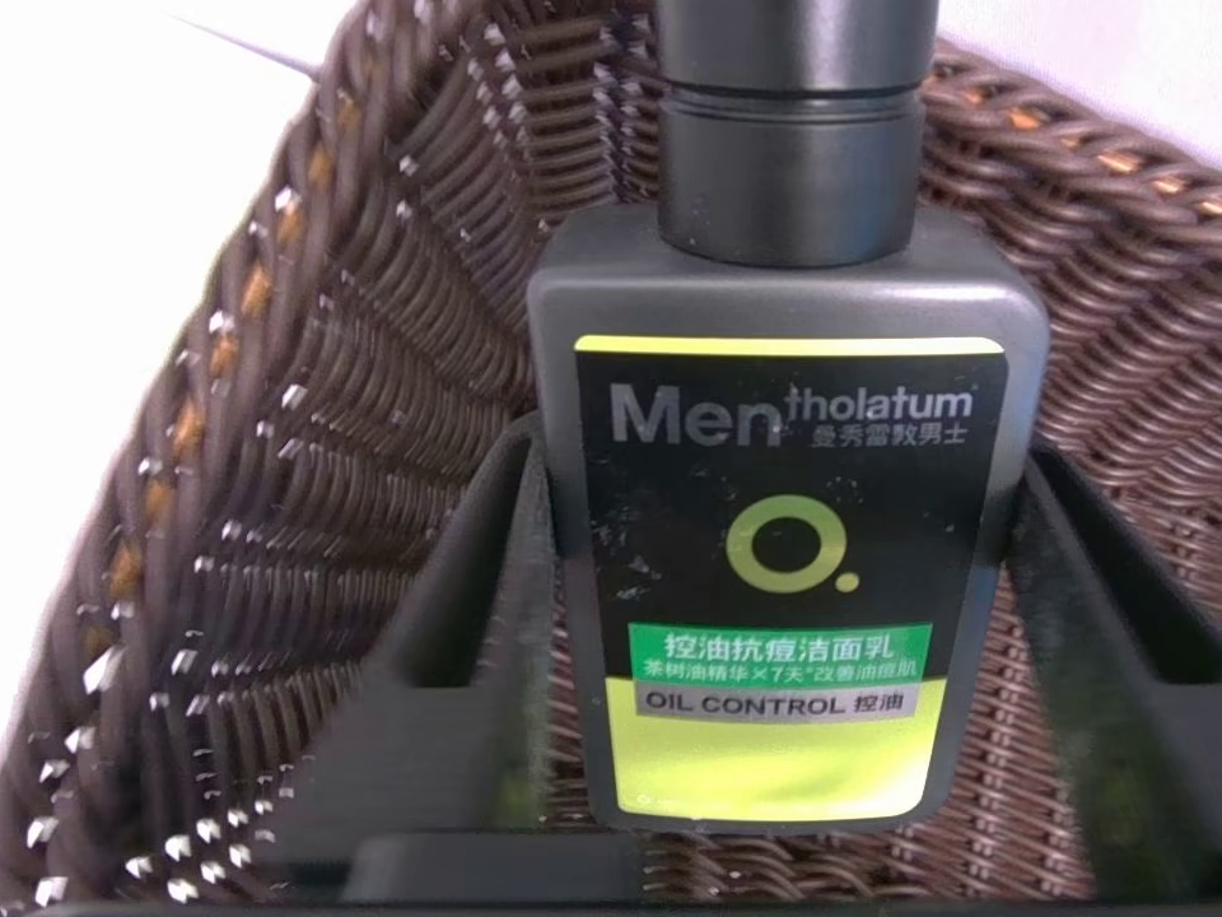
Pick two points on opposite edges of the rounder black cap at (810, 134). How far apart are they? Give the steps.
Actual span ≈ 3.3 cm
Endpoints: (661, 134), (920, 134)
Span in the image = 920 - 661 = 259 px
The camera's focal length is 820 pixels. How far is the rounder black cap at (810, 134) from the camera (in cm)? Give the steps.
Depth = focal length * actual span / span in the image = 820 * 3.3 / 259 = 10.4 cm
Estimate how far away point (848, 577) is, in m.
0.119
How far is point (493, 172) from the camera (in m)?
0.171
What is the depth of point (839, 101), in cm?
9.7
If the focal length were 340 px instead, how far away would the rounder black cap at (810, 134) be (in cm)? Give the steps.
Depth = focal length * actual span / span in the image = 340 * 3.3 / 259 = 4.3 cm
